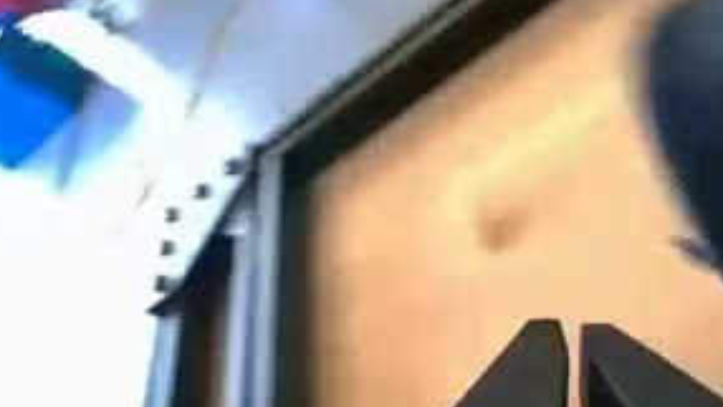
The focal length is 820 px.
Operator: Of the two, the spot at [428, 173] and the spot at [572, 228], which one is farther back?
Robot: The spot at [428, 173].
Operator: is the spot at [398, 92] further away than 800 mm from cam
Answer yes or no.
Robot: No.
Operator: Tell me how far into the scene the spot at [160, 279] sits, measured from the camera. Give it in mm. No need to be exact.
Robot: 361 mm.
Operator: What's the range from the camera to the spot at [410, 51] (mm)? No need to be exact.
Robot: 329 mm.
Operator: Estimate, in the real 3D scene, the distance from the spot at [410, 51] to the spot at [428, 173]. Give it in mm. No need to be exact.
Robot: 55 mm.
